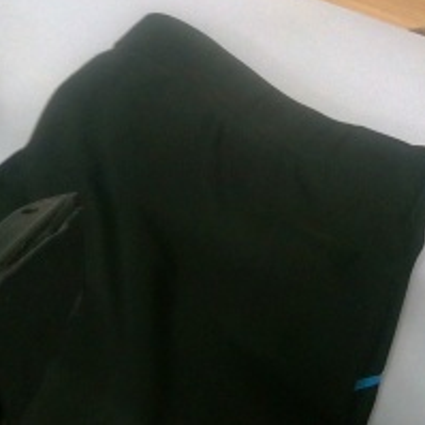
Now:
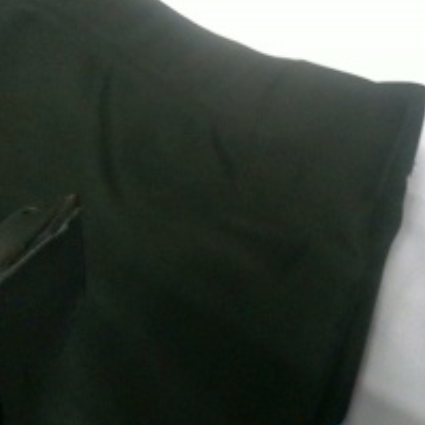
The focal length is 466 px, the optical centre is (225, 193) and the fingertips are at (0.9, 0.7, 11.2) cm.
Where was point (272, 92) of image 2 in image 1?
[338, 146]
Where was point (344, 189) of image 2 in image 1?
[387, 215]
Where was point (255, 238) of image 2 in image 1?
[322, 251]
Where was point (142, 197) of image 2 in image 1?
[241, 218]
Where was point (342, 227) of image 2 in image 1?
[385, 242]
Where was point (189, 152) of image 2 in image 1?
[278, 182]
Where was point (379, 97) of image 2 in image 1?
[412, 155]
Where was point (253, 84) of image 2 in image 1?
[324, 139]
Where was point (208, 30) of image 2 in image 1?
[294, 100]
